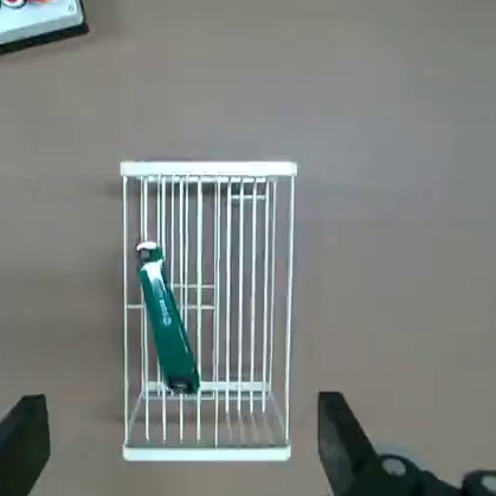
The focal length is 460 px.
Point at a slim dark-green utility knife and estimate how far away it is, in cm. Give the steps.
Position in the image: (178, 364)
Opposite edges: (142, 243), (186, 393)
Size in the image = √((186 − 142)² + (393 − 243)²) = 156 px
Real size ≈ 16.5 cm
Depth = focal length × real size ÷ size in the image = 460 × 16.5 ÷ 156 = 48.7 cm
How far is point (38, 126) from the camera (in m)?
0.62
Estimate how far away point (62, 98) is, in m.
0.62
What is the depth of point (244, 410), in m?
0.65
